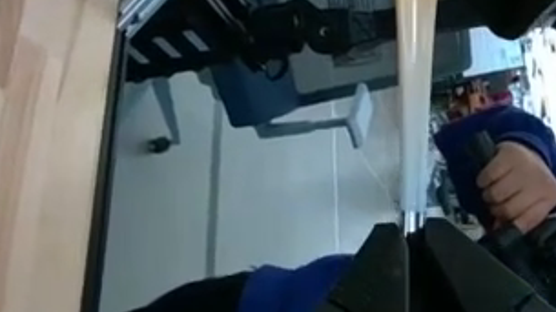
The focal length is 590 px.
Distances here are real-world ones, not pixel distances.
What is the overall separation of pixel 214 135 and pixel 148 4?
6.504 feet

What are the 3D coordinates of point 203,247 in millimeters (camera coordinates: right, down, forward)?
(-276, 346, 2308)

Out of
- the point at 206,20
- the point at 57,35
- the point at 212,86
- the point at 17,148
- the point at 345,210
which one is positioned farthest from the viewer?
the point at 345,210

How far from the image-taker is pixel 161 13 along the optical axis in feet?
2.227

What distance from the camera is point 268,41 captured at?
769 mm

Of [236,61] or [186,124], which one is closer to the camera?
[236,61]

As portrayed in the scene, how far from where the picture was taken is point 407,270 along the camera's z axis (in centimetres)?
8.3

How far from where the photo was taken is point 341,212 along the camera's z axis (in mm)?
4115

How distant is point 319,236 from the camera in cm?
358.8

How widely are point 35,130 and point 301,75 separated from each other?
156.6cm

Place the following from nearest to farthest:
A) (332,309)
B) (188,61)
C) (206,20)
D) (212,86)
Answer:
(332,309), (206,20), (188,61), (212,86)

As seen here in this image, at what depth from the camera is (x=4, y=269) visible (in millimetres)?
389

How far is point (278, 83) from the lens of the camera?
1.814 meters

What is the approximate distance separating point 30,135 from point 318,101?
1.542 metres

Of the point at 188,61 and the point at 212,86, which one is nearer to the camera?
the point at 188,61

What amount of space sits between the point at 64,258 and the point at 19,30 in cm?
16.2

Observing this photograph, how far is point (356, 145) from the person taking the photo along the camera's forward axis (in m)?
1.668

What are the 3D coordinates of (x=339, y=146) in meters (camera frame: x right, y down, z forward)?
(0.460, -0.067, 4.281)

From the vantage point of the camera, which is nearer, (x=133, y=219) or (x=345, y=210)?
(x=133, y=219)

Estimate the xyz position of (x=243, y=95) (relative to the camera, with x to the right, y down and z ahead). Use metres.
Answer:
(-0.088, -0.162, 1.605)

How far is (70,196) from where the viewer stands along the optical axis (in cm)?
45.3

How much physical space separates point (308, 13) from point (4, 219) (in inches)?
18.21

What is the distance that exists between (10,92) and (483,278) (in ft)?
1.305
